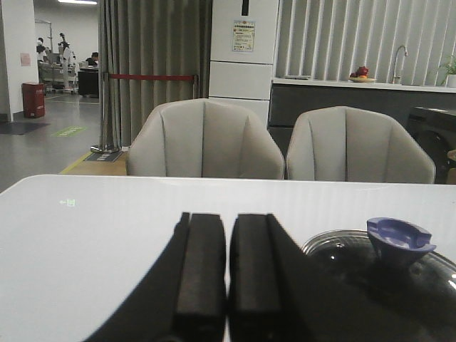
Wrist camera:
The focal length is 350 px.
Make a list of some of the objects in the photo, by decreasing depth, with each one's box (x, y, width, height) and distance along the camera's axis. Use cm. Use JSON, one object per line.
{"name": "beige chair", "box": [286, 107, 149, 76], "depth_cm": 121.4}
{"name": "beige chair", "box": [127, 99, 157, 80], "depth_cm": 117.8}

